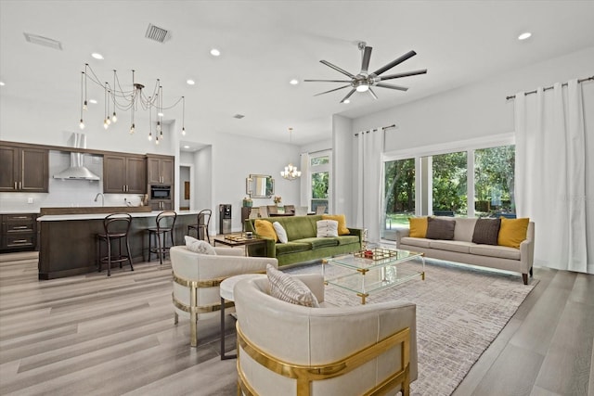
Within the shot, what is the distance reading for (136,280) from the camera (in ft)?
13.4

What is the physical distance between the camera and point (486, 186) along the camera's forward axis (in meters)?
5.55

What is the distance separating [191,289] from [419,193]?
19.2 ft

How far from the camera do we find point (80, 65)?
471 cm

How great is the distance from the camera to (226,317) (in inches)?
112

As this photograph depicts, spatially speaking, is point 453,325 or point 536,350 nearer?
point 536,350

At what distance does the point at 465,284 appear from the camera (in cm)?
382

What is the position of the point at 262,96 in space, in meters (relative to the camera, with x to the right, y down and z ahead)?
(-0.79, -2.31, 6.19)

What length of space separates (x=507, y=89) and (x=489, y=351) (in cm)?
502

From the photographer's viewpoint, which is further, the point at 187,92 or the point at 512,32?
the point at 187,92

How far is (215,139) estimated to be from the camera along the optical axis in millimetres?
9023

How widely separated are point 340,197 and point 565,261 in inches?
180

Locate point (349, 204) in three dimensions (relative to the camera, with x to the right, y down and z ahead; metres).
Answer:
(1.51, 0.19, 7.78)

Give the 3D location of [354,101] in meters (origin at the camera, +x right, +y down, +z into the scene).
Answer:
(1.37, -2.32, 6.52)

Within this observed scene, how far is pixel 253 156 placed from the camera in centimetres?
1004

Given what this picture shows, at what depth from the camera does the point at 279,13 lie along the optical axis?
3418 mm

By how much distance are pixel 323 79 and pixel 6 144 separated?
7.15m

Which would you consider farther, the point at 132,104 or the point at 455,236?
the point at 132,104

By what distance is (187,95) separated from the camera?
20.1ft

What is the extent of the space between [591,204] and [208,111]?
8004mm

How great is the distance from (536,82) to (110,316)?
23.9ft

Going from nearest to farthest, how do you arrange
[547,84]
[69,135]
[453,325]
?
[453,325] → [547,84] → [69,135]

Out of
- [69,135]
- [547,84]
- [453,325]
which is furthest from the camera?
[69,135]
